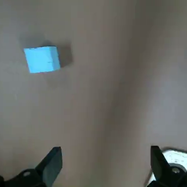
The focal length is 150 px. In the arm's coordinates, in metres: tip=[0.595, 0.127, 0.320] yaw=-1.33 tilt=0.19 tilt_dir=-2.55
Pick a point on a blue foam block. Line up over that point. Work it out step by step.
Blue foam block: at (42, 58)
Spot straight below the gripper: (106, 82)
Gap right in the image ≈ -0.156 m
Gap up in the image ≈ 0.076 m
Image right, in the arm's axes = (cos(yaw), sin(yaw)) = (cos(-1.33), sin(-1.33)) = (0.238, -0.971)
Image up, in the arm's axes = (-sin(yaw), cos(yaw)) = (0.971, 0.238)
Move = gap right × image right + gap up × image up = -0.156 × (0.238, -0.971) + 0.076 × (0.971, 0.238) = (0.037, 0.170) m
Target = tip + move = (0.595, 0.127) + (0.037, 0.170) = (0.632, 0.297) m
Distance to move = √(0.037² + 0.170²) = 0.174 m
Lined up before moving (within 0.02 m)? 0.174 ≥ 0.02, so no
